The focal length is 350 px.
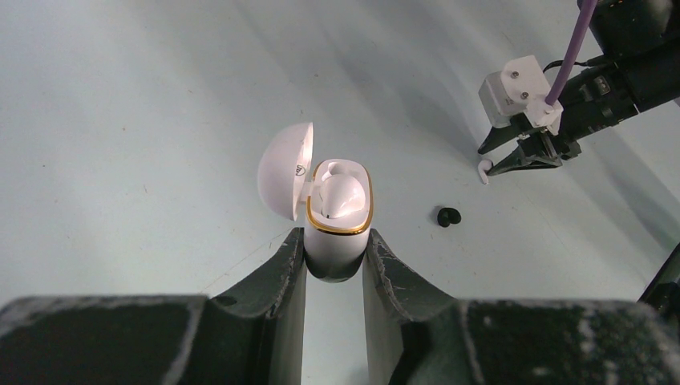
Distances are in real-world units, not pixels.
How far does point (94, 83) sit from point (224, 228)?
0.20 metres

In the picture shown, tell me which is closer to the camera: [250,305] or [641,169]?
[250,305]

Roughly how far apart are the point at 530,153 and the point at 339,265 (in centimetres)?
27.7

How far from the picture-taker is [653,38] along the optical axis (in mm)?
269

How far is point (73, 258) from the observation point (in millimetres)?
287

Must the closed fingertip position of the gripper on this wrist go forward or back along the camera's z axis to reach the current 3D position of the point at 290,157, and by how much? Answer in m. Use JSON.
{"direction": "back", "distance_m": 0.038}

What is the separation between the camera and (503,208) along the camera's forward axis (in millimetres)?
426

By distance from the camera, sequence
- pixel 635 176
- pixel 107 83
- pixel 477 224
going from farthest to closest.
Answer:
pixel 635 176 → pixel 477 224 → pixel 107 83

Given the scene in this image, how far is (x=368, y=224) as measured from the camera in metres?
0.11

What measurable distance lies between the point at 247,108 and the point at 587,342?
15.20 inches

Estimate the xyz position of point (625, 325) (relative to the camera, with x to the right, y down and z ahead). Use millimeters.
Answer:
(27, 13, 32)

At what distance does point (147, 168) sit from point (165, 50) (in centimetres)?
14.2

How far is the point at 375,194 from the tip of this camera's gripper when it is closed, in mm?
239

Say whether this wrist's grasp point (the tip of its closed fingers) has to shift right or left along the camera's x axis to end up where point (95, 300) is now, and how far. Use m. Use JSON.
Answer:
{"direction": "left", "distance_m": 0.023}

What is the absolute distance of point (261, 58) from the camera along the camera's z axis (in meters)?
0.41

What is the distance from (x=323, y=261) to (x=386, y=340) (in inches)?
1.90

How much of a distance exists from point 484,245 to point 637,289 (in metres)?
0.23

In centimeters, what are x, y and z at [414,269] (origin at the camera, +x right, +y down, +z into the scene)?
(7.7, 8.1, 36.6)

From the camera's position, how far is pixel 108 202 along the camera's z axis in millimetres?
309

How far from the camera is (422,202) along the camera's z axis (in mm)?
398

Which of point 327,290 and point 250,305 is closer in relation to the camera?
point 250,305

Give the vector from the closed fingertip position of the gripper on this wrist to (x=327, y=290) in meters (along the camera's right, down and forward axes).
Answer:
(-0.013, 0.075, 0.184)

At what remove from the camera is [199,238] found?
31.9cm

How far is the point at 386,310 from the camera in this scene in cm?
7.4

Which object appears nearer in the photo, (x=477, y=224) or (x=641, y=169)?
(x=477, y=224)

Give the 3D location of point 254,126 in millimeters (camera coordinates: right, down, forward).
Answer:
(-96, -72, 375)

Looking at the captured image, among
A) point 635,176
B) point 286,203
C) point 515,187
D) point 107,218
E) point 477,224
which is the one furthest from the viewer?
point 635,176
